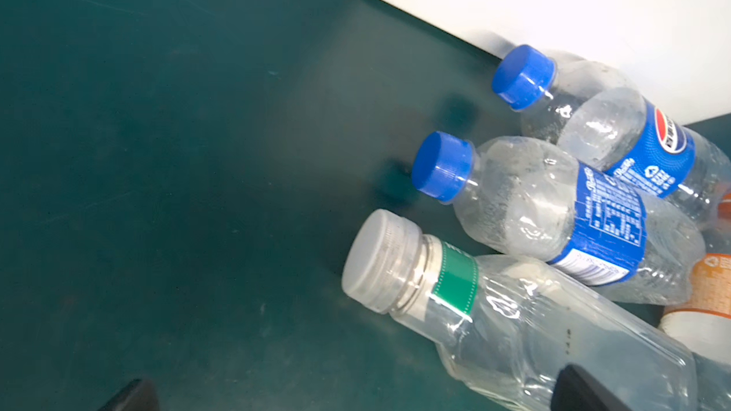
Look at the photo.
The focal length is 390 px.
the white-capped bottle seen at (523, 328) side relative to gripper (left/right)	Right
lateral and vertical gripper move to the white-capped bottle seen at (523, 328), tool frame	Right 7 centimeters / down 4 centimeters
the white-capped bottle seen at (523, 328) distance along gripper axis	5 centimeters
